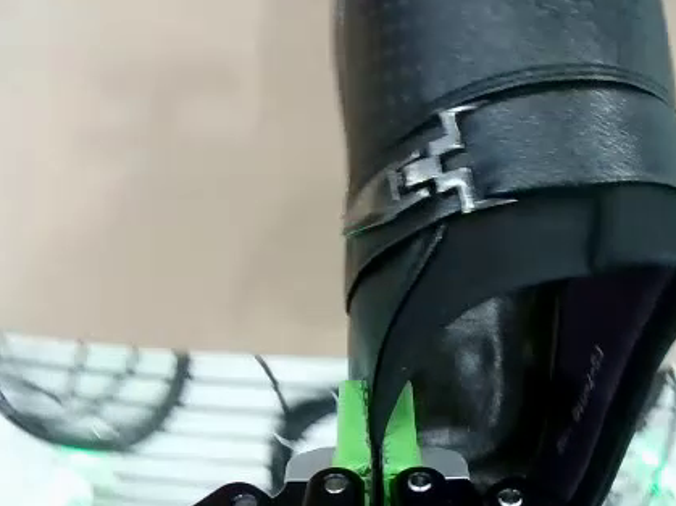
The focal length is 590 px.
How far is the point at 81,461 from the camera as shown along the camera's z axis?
1.709 ft

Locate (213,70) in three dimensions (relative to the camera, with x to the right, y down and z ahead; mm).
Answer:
(-73, -107, 325)

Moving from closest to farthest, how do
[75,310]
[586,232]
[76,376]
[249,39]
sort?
[586,232] < [249,39] < [75,310] < [76,376]

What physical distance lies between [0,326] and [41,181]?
105 millimetres

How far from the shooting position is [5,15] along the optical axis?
29.9cm

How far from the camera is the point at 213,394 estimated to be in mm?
531

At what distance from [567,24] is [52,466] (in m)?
0.576

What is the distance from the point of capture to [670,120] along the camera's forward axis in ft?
0.337

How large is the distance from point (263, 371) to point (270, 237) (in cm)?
21.5

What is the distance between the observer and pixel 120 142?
12.97 inches

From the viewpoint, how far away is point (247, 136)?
0.338 metres

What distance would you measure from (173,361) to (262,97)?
0.937 ft

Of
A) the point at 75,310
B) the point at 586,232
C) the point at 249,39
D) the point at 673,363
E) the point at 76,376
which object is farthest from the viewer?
the point at 76,376

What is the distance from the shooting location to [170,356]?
1.692 ft

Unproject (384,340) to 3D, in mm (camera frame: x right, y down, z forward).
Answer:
(9, 17, 111)

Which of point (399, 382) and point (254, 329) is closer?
point (399, 382)

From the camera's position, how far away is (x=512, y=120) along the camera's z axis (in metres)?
0.101

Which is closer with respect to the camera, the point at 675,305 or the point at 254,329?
the point at 675,305

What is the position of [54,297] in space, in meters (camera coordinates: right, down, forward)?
(-0.184, 0.028, 0.348)

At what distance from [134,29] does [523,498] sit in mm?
318

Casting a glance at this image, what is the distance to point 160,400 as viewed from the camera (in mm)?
523

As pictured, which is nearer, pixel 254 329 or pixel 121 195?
pixel 121 195

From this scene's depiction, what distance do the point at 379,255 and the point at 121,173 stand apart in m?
0.265
